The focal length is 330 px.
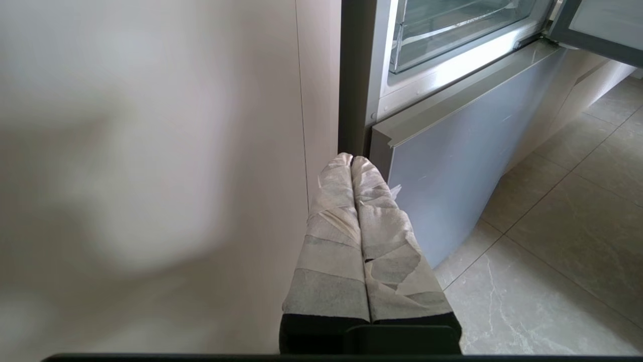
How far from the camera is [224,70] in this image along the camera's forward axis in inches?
13.71

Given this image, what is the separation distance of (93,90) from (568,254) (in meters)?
1.553

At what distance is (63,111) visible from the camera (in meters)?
0.280

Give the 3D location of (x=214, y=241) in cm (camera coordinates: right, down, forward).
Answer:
(-15.0, 8.7, 49.4)

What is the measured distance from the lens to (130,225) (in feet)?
1.268

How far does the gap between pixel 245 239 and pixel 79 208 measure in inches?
9.67

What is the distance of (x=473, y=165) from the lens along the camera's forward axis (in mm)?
792

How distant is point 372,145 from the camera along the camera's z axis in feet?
1.774

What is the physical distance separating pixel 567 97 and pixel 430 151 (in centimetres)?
117.5

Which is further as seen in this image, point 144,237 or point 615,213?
point 615,213

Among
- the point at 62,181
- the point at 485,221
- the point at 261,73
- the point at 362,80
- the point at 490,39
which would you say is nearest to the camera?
the point at 62,181

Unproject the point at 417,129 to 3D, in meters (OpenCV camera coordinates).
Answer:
(0.163, -0.086, 0.525)

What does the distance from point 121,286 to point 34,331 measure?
0.092m

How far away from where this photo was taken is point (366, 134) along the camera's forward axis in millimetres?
544

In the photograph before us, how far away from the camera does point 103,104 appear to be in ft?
0.970

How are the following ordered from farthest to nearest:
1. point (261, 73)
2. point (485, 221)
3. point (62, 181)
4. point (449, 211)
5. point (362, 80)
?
1. point (485, 221)
2. point (449, 211)
3. point (362, 80)
4. point (261, 73)
5. point (62, 181)

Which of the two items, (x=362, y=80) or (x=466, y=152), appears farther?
(x=466, y=152)

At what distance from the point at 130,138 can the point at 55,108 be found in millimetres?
64

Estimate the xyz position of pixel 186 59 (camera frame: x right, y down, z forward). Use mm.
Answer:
(-124, -119, 317)

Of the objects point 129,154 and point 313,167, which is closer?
point 129,154

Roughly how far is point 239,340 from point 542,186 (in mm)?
1448

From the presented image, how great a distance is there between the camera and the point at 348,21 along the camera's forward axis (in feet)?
1.434

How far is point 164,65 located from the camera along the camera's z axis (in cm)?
30.8
